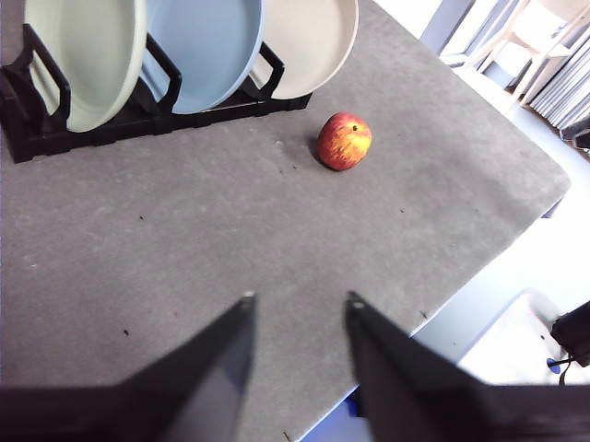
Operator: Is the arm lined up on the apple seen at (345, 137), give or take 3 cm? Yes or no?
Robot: No
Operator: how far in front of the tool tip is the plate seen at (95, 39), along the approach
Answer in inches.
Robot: Something like 13.4 in.
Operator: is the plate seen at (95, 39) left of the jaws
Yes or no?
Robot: Yes
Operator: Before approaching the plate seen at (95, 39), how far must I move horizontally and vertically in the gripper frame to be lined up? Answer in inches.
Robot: It's 8.1 in to the left and 3.8 in up in the gripper's frame.
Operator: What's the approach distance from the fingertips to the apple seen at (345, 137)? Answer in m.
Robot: About 0.431 m.
